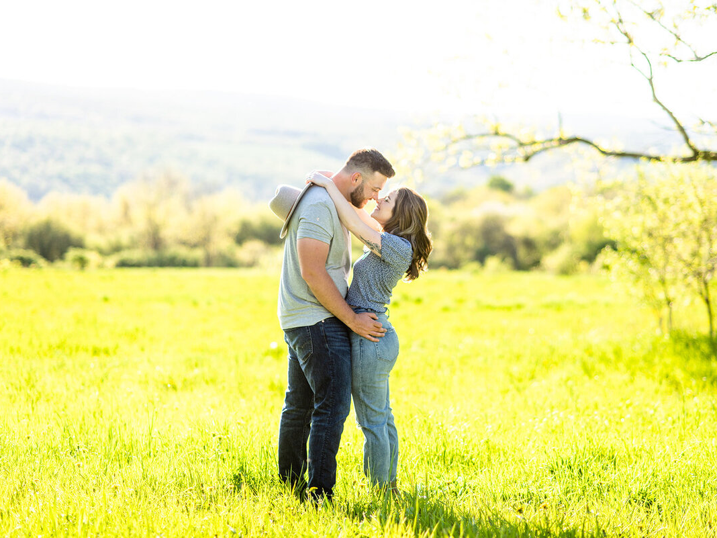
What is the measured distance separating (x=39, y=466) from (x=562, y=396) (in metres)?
6.17

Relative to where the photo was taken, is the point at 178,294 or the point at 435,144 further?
the point at 178,294

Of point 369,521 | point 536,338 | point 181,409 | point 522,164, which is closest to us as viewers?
point 369,521

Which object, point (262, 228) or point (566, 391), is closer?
point (566, 391)

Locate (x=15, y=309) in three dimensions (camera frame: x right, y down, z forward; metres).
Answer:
(-8.22, 0.98, 13.28)

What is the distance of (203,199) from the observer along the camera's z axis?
67.5 metres

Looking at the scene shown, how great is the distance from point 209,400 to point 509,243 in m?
55.7

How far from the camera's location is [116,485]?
4015 millimetres

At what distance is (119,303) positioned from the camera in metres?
16.6

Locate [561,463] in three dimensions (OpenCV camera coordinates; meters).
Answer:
(1.76, 1.68, 4.67)

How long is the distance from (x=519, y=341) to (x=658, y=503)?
7.74 m

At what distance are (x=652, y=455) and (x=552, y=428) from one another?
115 cm

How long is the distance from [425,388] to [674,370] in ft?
13.0

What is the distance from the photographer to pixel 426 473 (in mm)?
4599

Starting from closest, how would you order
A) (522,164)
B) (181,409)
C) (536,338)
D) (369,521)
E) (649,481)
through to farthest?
(369,521) < (649,481) < (181,409) < (522,164) < (536,338)

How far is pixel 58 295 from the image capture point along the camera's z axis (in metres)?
17.0

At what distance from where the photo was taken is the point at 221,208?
2595 inches

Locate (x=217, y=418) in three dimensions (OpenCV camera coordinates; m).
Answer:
(-1.49, 1.57, 5.79)

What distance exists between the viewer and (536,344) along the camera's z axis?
11084 mm

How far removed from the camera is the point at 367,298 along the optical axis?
405 centimetres

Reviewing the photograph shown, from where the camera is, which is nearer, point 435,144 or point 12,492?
point 12,492

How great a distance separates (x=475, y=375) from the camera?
29.1 feet

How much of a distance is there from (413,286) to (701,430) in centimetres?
1945
